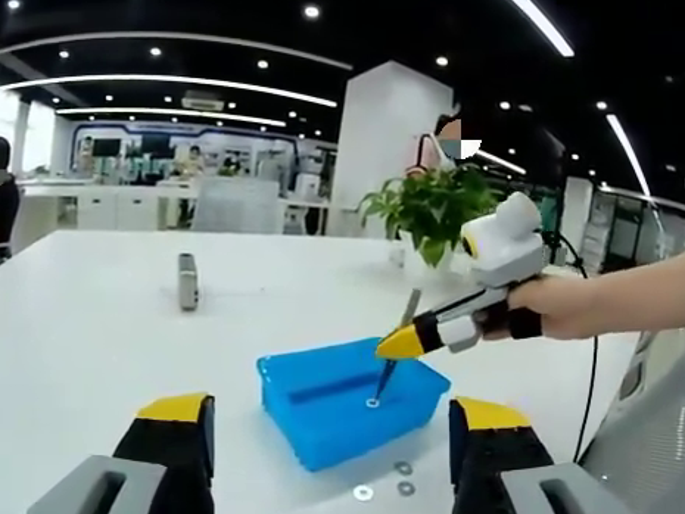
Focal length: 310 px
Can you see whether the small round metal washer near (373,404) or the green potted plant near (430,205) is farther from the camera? It's the green potted plant.
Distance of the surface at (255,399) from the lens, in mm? Close to 301 millimeters.
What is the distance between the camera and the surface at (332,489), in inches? Estimated at 8.0 inches.
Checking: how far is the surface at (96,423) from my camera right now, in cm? The depth is 19.3 centimeters.
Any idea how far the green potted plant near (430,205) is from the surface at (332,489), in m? Estimated: 0.644 meters.
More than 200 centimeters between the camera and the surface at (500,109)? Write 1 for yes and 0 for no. 1
